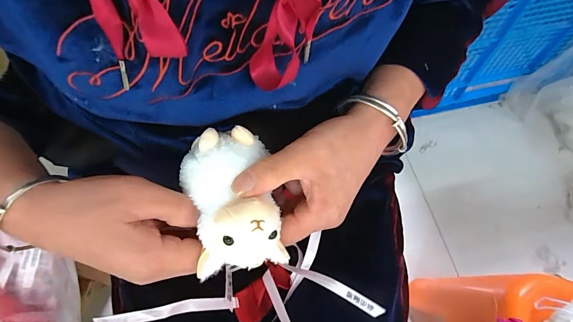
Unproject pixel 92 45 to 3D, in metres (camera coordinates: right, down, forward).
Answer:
(-0.117, -0.070, 0.205)

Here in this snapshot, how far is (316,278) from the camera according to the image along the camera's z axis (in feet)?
1.028

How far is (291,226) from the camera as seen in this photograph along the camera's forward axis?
0.269 meters

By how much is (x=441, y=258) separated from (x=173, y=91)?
2.443 feet

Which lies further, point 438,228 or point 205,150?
point 438,228

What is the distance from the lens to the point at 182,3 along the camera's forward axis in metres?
0.188

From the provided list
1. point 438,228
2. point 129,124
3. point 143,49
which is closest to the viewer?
point 143,49

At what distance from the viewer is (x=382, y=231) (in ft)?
1.140

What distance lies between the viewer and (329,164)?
255mm

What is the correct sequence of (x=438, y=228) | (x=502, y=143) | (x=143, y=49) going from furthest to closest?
(x=502, y=143), (x=438, y=228), (x=143, y=49)

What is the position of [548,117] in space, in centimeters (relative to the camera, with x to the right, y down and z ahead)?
(65.8, -11.0, 85.7)

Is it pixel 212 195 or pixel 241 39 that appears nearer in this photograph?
pixel 241 39

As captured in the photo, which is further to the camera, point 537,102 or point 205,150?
point 537,102

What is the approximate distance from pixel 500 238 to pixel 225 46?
83.0 centimetres

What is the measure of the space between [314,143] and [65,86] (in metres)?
0.179

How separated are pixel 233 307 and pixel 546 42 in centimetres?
89.0

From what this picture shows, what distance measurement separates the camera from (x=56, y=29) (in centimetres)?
19.6

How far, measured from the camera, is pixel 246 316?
0.312m

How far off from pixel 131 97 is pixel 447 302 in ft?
1.714

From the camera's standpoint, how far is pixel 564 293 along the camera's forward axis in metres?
0.421

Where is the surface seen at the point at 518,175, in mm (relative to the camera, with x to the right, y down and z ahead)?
(575, 37, 844)

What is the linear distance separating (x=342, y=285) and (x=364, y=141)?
13.1 cm

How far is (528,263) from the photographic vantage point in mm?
749
